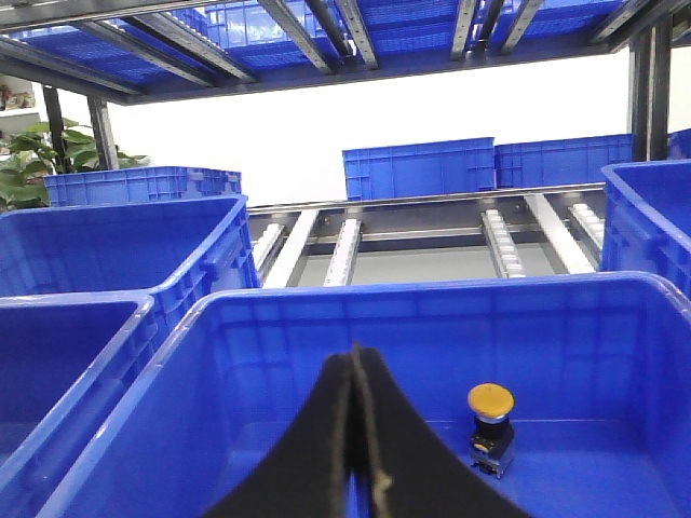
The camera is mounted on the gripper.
**Determine whether the yellow button located at (490, 399) is narrower than 0.079 ft.**
no

